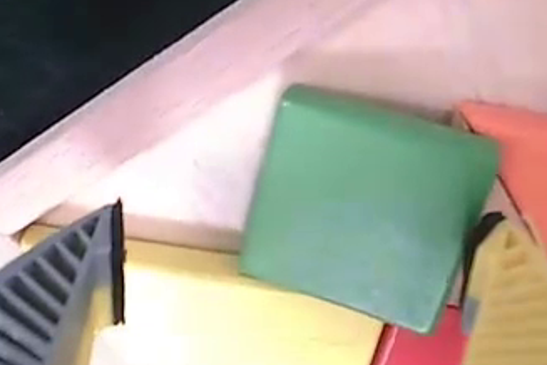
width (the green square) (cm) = 3.7
